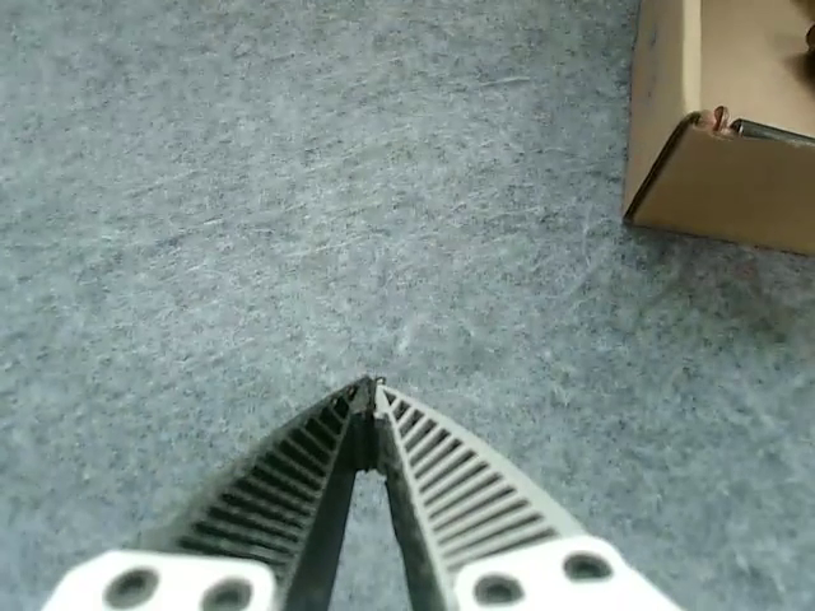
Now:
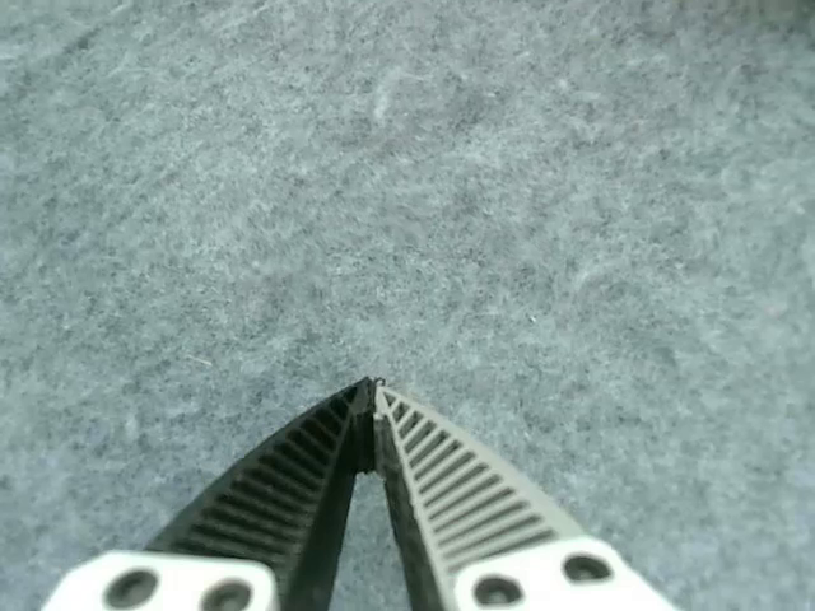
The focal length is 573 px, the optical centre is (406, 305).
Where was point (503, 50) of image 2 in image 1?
[504, 319]
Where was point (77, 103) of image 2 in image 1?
[154, 287]
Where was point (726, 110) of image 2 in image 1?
[670, 400]
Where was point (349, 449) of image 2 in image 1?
on the gripper
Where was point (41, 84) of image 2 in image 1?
[128, 265]
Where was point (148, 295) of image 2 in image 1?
[168, 461]
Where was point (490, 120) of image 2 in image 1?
[488, 370]
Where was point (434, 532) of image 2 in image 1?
on the gripper
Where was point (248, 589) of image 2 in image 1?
on the gripper
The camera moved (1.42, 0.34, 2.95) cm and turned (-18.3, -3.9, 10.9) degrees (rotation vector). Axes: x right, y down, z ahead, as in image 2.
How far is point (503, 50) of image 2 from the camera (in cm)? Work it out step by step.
Match in image 1: (504, 319)
Lens distortion: small
With the camera's turn undone = (504, 319) rotated by (18.3, 3.9, -10.9) degrees = (534, 106)
Disparity in y = 106 - 50 = 56 px
Pixels from centre = 106 - 305 = -199 px
Depth = (focal length * move down - pixels from centre * move ahead) / disparity = (573 * 0.34 - (-199) * 2.95) / 56 = (194.82 - (-587.05)) / 56 = 781.87 / 56 = 14.0 cm
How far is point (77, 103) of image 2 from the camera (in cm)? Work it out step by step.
Match in image 1: (154, 287)
Lens distortion: small
With the camera's turn undone = (154, 287) rotated by (18.3, 3.9, -10.9) degrees = (172, 147)
Disparity in x = 172 - 77 = 95 px
Pixels from centre = 172 - 406 = -234 px
Depth = (focal length * move right - pixels from centre * move ahead) / disparity = (573 * 1.42 - (-234) * 2.95) / 95 = (813.66 - (-690.3)) / 95 = 1503.96 / 95 = 15.8 cm
